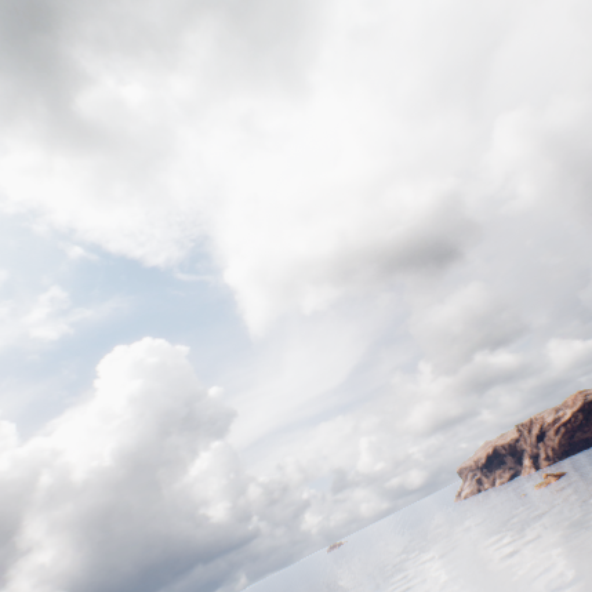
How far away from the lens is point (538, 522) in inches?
2672

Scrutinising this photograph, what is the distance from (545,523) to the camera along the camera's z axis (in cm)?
6476

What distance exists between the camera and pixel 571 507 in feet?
218

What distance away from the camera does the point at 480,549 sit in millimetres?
69675

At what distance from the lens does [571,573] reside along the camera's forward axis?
40202 millimetres

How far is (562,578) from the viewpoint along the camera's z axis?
40.1 meters
